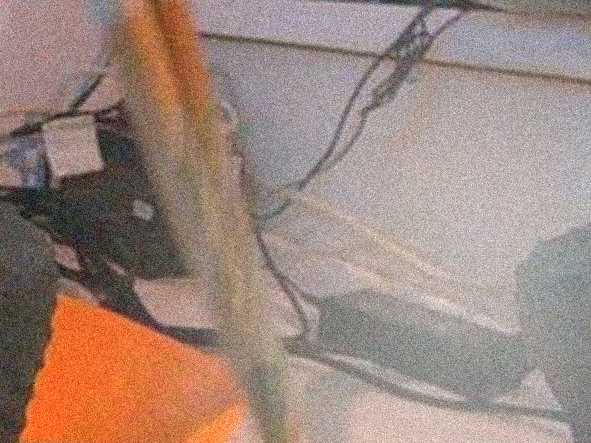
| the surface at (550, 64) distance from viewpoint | 20.7 inches |
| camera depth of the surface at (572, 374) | 3.7 inches |
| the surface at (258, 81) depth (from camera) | 29.4 inches |
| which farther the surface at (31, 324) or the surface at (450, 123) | The surface at (450, 123) |
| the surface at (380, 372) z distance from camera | 21.5 inches |
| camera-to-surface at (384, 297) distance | 23.9 inches |
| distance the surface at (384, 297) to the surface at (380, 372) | 2.9 inches |
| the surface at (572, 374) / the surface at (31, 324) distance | 2.2 inches |
